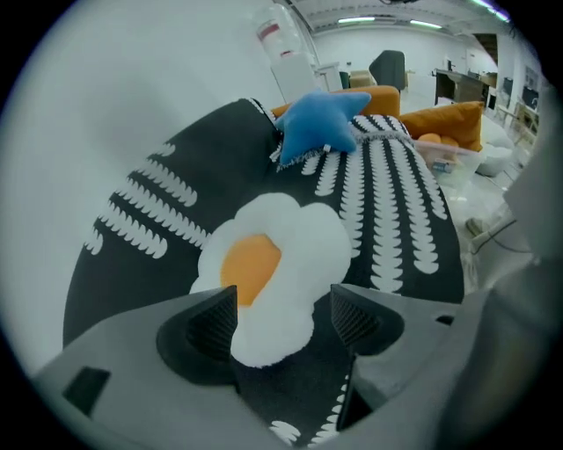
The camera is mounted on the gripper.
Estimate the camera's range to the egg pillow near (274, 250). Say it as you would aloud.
nineteen centimetres
